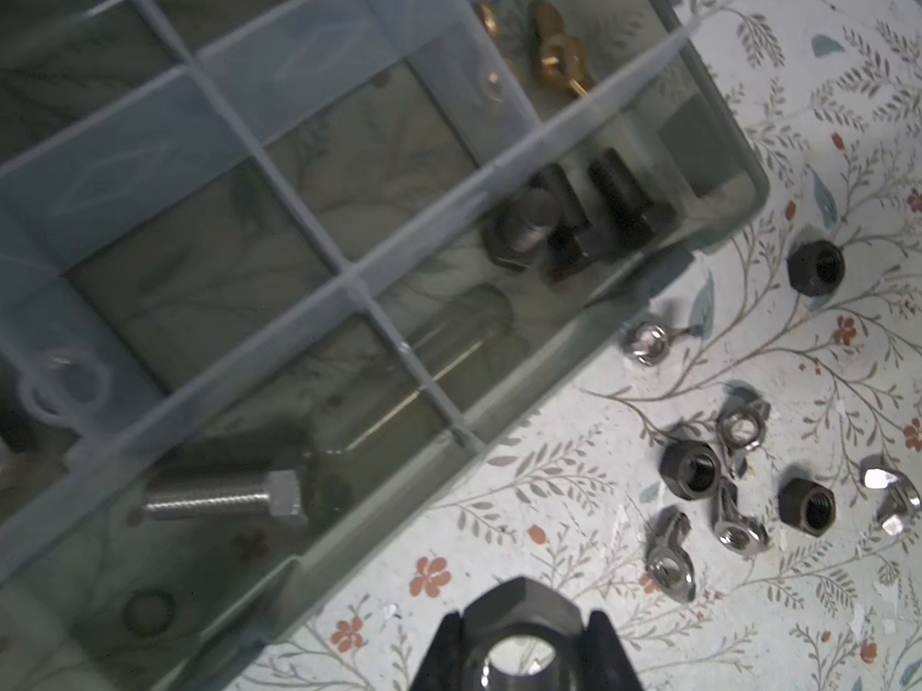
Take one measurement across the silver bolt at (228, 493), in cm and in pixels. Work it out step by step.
Real span ≈ 5.0 cm
Endpoints: (144, 493), (302, 494)
Span in the image = √((302 − 144)² + (494 − 493)²) = 158 px
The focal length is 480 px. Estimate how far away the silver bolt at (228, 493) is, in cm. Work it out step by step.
Distance from the camera = focal length × real span / span in the image = 480 × 5.0 / 158 = 15.2 cm
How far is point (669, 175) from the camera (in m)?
0.215
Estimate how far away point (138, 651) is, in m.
0.165
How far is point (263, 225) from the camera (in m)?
0.175
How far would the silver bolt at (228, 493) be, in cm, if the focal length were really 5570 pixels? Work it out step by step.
Distance from the camera = focal length × real span / span in the image = 5570 × 5.0 / 158 = 176.3 cm
